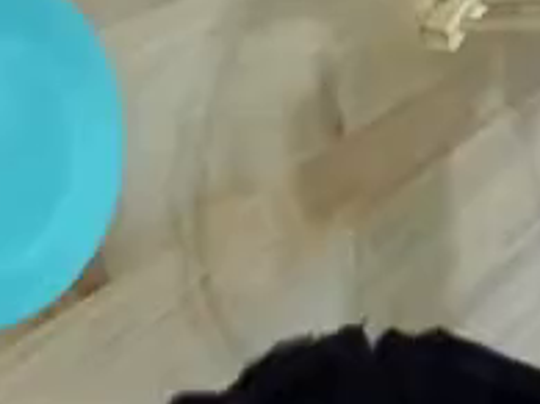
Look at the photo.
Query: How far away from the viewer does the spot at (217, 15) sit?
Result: 0.409 metres
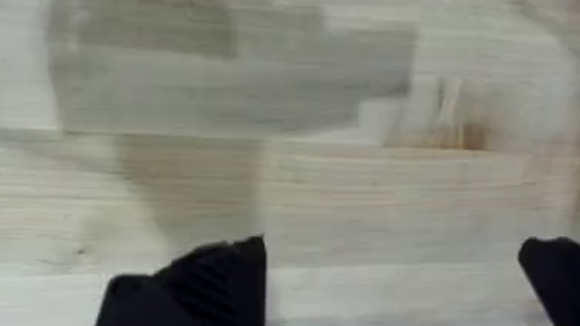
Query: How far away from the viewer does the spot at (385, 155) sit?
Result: 0.358 metres
